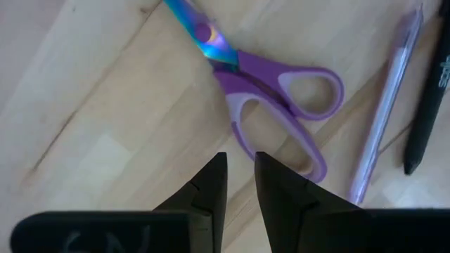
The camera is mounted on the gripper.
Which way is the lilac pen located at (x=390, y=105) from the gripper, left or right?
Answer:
Pretty sure it's right.
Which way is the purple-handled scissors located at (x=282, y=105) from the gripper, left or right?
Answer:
Pretty sure it's right.
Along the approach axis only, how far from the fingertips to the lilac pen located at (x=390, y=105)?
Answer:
That'd be 4.3 centimetres.
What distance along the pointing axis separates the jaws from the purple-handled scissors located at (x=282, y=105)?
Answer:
It's 4.6 centimetres.
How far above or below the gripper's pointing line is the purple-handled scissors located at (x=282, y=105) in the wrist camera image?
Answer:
1.7 centimetres up relative to the gripper axis.
